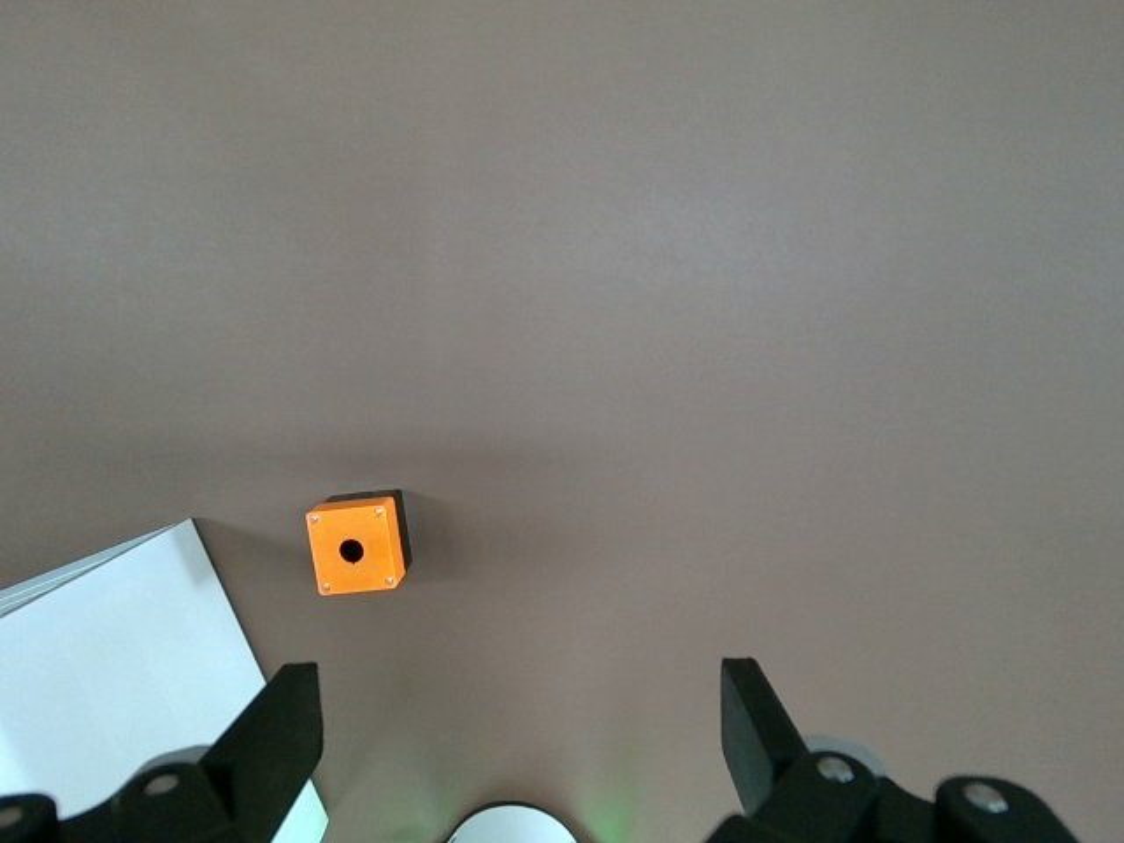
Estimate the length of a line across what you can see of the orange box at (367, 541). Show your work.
Real size ~ 8.4 cm
Edges: (311, 550), (407, 536)
Size in pixels = sqrt((407 - 311)**2 + (550 - 536)**2) = 97 px
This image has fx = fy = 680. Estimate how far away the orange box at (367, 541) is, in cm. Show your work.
Depth = focal length * real size / size in pixels = 680 * 8.4 / 97 = 58.9 cm
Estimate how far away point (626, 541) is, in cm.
66.1
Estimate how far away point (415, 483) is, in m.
0.656
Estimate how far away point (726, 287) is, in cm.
62.3
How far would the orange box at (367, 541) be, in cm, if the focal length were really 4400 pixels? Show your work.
Depth = focal length * real size / size in pixels = 4400 * 8.4 / 97 = 381.0 cm
